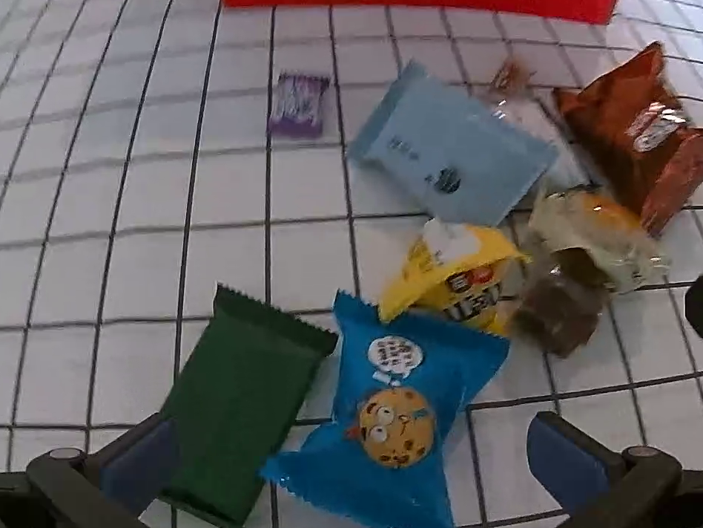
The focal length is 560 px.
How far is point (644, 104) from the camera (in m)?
0.237
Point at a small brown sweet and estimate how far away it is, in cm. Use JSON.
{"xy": [634, 127], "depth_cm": 23.8}
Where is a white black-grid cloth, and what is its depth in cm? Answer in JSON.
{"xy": [24, 164], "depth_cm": 26.9}
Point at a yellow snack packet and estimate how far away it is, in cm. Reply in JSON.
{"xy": [453, 271], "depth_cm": 19.2}
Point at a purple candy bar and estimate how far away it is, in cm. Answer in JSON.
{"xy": [296, 113], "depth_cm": 27.5}
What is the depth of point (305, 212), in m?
0.254
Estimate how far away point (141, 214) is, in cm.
25.2
